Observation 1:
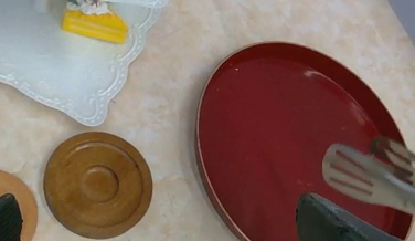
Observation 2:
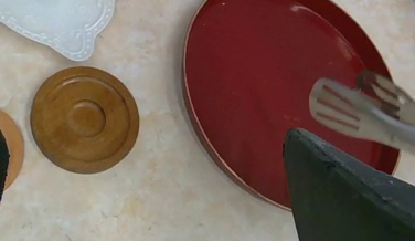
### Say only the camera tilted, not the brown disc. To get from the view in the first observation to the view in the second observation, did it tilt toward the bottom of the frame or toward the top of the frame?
toward the bottom of the frame

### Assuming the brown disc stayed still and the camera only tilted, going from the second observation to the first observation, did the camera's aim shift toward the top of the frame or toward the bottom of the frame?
toward the top of the frame

